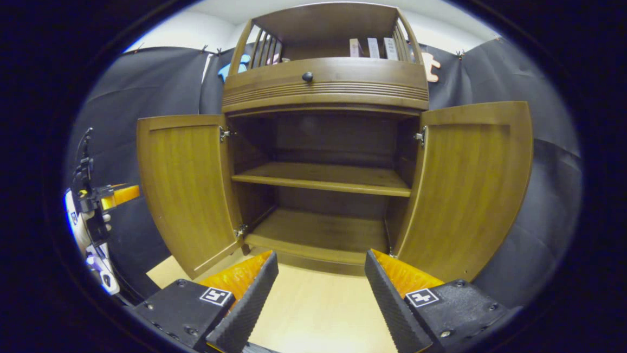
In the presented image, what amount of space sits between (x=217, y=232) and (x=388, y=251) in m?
0.59

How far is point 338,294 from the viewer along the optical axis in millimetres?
427

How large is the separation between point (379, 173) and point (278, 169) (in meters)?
0.36

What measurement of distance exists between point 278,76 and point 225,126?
0.777ft

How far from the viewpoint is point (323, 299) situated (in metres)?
0.41

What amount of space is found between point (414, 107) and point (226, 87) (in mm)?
534

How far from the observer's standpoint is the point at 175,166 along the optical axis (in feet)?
1.10

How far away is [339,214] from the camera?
0.82 metres

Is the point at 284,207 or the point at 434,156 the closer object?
the point at 434,156

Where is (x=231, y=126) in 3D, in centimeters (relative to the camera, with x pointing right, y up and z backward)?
(-27.0, 19.0, -49.9)

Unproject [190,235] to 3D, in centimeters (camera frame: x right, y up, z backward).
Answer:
(-36.3, -18.6, -38.2)

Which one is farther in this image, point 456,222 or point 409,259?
point 409,259

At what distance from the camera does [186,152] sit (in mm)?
362

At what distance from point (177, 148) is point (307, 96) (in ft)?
1.18

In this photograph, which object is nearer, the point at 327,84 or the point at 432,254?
the point at 432,254

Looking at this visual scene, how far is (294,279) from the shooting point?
0.50 metres

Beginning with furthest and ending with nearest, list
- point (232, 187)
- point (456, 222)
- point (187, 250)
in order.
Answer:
1. point (232, 187)
2. point (187, 250)
3. point (456, 222)

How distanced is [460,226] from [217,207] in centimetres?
61.4

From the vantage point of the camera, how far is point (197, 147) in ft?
1.29

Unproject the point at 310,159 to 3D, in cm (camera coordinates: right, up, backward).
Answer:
(-1.5, 9.0, -78.4)

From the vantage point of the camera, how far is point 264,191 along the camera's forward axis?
2.508 ft

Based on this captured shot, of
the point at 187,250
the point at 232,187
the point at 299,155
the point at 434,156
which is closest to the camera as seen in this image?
the point at 434,156

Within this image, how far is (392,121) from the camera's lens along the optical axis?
2.126 feet
